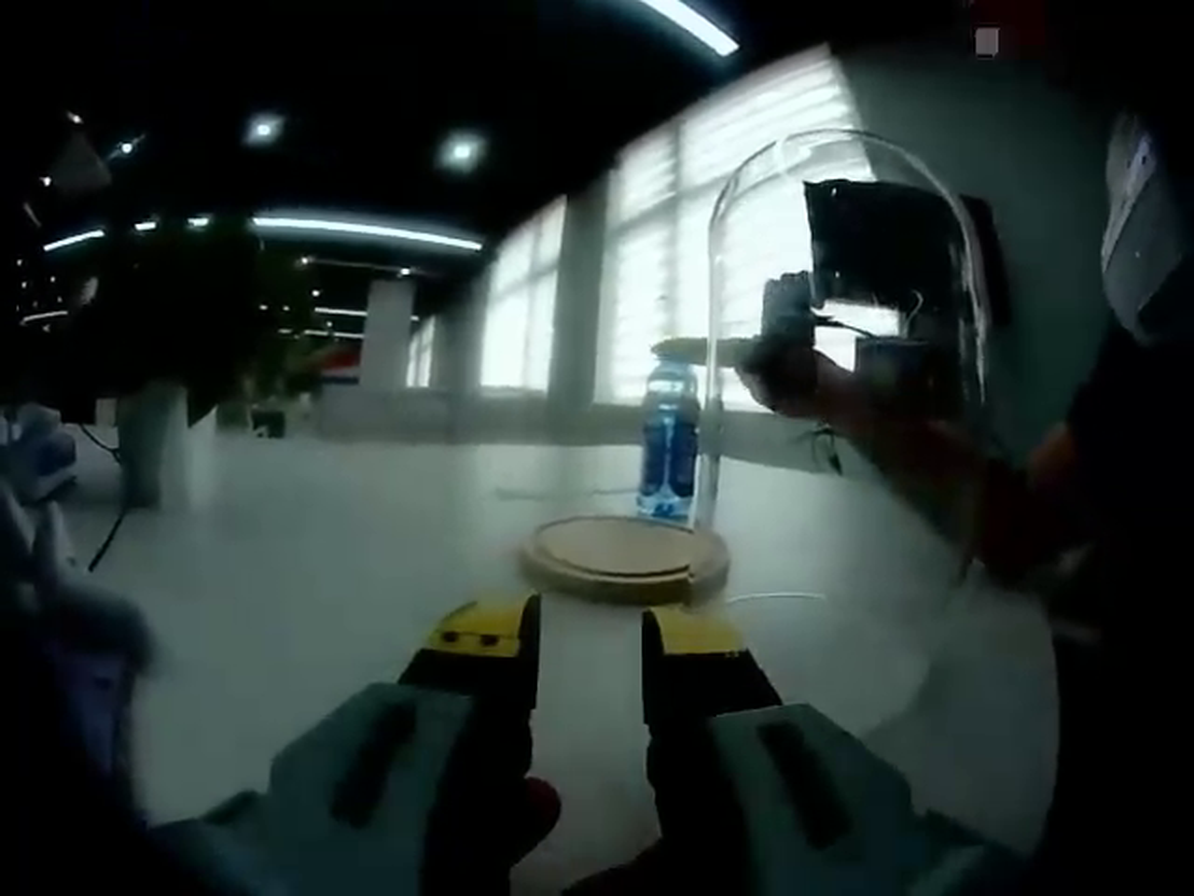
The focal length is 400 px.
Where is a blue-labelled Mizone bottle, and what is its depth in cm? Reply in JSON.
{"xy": [668, 445], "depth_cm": 46.1}
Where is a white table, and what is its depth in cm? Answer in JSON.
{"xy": [299, 598], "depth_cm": 17.6}
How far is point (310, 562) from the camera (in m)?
0.229
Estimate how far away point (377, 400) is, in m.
1.008
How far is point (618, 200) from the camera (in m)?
2.521
